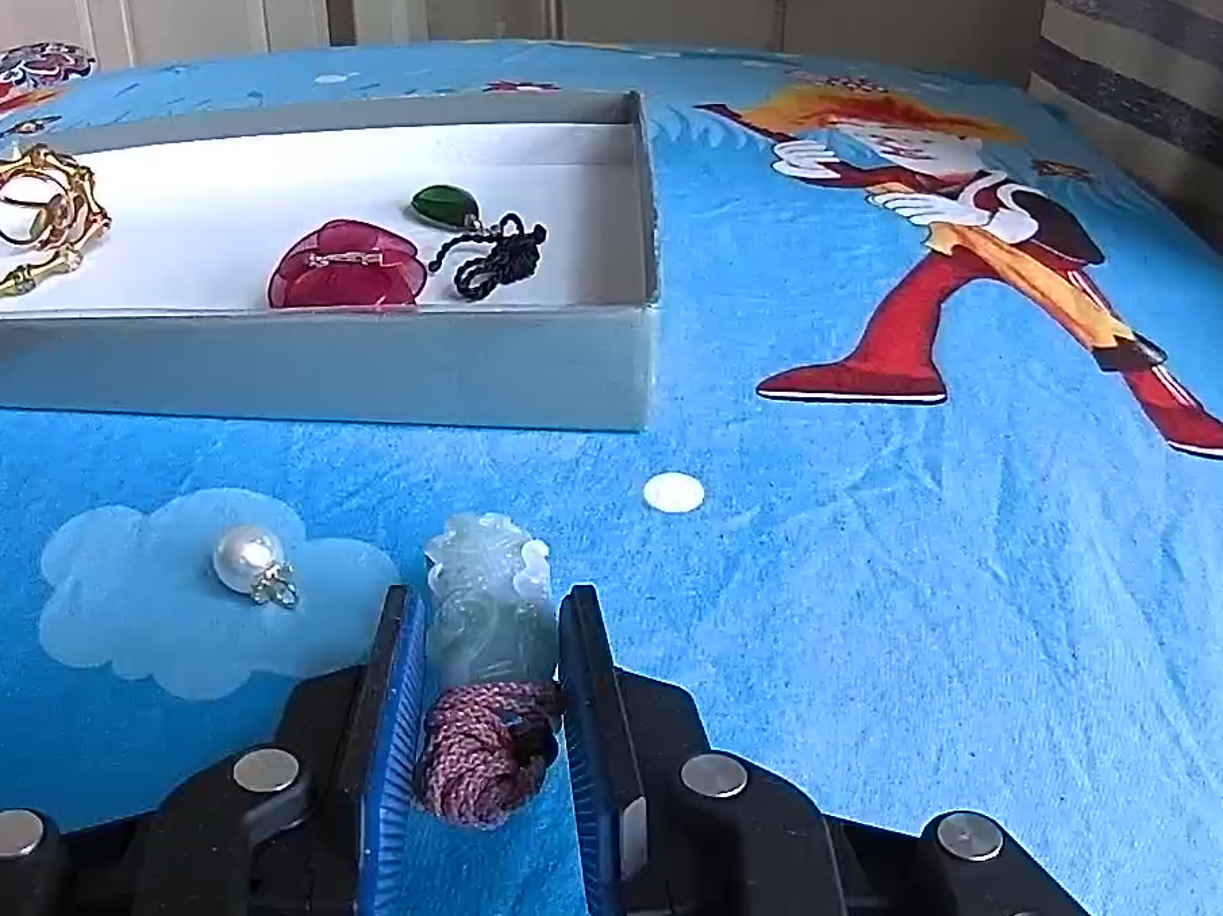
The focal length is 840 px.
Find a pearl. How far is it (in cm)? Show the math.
Position in the image: (243, 558)
Edges: (237, 526), (263, 603)
Size in pixels = sqrt((263 - 237)**2 + (603 - 526)**2) = 81 px
Real size ~ 1.6 cm
Depth = focal length * real size / size in pixels = 840 * 1.6 / 81 = 16.6 cm
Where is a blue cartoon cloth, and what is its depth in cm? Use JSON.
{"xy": [1122, 589], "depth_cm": 13.8}
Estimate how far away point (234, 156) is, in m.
0.331
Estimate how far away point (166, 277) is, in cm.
26.8
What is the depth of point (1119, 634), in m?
0.129
